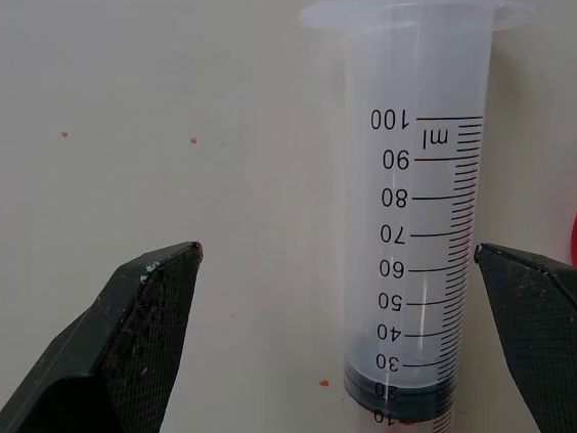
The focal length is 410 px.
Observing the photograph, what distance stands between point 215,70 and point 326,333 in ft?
0.327

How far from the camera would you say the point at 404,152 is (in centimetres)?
10.6

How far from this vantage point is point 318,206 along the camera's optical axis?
0.140 metres

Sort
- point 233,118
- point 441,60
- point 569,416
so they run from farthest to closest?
1. point 233,118
2. point 441,60
3. point 569,416

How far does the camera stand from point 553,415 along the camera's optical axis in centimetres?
7.0

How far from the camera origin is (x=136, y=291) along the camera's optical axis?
0.226 feet

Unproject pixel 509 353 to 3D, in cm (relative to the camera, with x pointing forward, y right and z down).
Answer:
(8.6, 4.8, 3.0)

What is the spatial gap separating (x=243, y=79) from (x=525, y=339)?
108 mm

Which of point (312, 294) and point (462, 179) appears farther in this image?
point (312, 294)

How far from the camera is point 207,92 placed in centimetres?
13.5

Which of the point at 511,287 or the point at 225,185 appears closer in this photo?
the point at 511,287

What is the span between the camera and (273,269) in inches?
5.70

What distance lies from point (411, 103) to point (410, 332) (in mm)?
66

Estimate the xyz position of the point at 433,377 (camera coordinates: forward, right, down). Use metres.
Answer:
(0.123, 0.045, 0.050)

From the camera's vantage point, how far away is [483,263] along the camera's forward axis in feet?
0.324

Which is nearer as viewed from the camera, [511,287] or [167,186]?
[511,287]

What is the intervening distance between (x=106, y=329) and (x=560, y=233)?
14.4 centimetres

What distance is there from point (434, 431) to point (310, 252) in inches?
2.84

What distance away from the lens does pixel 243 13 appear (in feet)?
0.421

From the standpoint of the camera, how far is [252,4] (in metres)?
0.127

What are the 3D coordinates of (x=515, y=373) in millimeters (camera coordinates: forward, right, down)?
(83, 48, 33)

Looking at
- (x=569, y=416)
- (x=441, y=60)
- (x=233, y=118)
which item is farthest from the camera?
(x=233, y=118)

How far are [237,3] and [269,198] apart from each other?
62 millimetres
